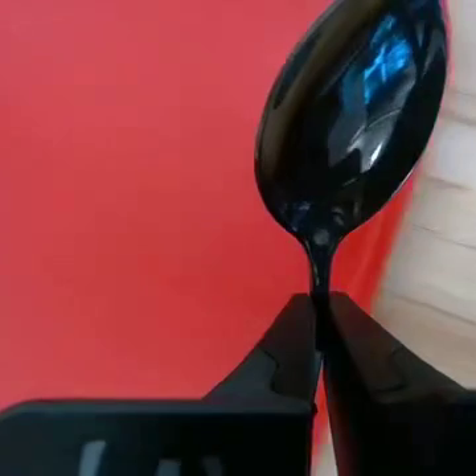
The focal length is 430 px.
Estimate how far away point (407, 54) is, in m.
0.093
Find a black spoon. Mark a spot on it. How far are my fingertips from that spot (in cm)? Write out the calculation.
Where the fingertips would meet: pixel (308, 314), depth ≈ 10.9 cm
Black spoon: pixel (355, 107), depth ≈ 9.5 cm
Ahead = object depth − fingertip depth = 9.5 − 10.9 = -1.4 cm
Right of the fingertips ≈ 0.9 cm
Down from the fingertips ≈ -4.8 cm
Total distance = √(ahead² + right² + down²) = √((-1.4)² + 0.9² + (-4.8)²) = 5.1 cm
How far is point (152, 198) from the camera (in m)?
0.199
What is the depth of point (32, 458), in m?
0.037
